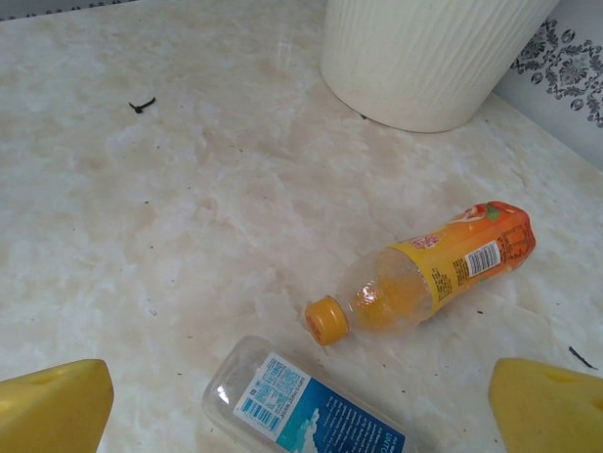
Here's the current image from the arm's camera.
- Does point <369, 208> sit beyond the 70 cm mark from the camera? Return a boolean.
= False
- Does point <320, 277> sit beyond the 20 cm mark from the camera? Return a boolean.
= True
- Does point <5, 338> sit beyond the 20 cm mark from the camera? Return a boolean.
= True
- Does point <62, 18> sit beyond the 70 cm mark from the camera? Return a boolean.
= False
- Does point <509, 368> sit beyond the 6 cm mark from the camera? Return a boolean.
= True
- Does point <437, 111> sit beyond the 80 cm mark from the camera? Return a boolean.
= False
